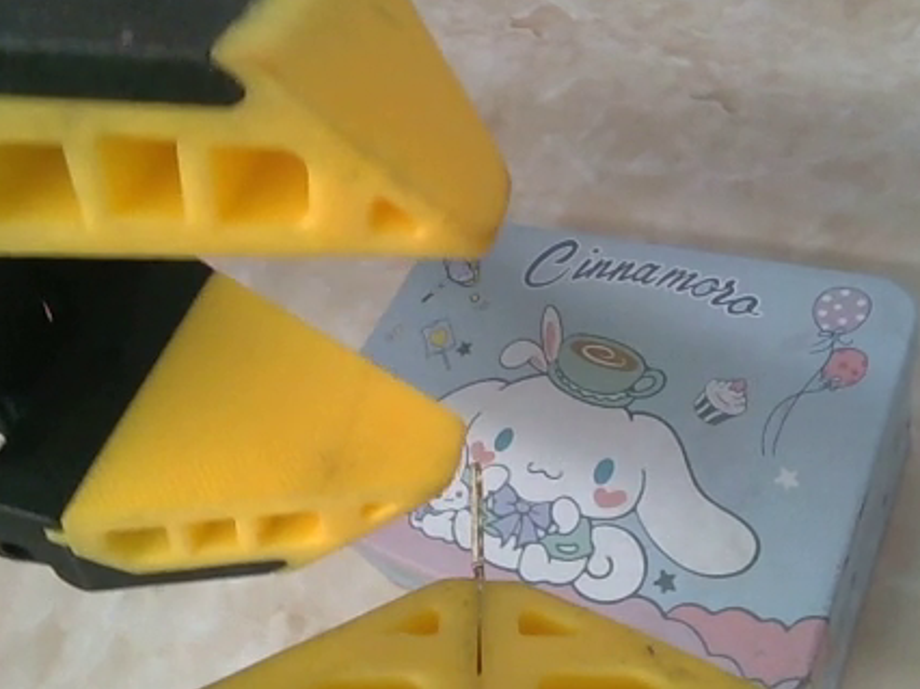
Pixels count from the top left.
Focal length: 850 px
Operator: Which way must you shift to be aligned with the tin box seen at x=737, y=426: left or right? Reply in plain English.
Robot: For alignment with the tin box seen at x=737, y=426, the direction of travel is right.
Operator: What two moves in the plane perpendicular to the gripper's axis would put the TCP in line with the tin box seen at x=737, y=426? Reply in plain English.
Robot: To line the gripper up with the tin box seen at x=737, y=426 in its own frame, it should move 7.2 centimetres right and 6.1 centimetres down.
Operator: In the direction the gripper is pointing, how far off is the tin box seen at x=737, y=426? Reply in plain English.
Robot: The gripper's remaining advance to be level with the tin box seen at x=737, y=426 is 12.9 centimetres.
